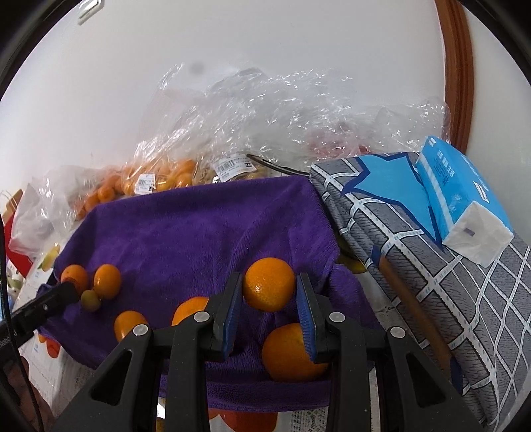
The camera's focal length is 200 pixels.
teleop here, will the orange at [269, 279] fit between the pads at 3 inches open? (yes/no)

Yes.

How far away from the viewer does the orange at [269, 279] sit? Tell me briefly.

The orange at [269, 279] sits 4.2 inches from the camera.

The purple towel is how far from the camera? Answer in a sentence.

From where the picture was taken, the purple towel is about 8.1 inches away.

Estimate the true distance between the purple towel at [176, 245] and the orange at [269, 279]. Answer in a sentence.

The segment joining the purple towel at [176, 245] and the orange at [269, 279] has a length of 5.6 inches.

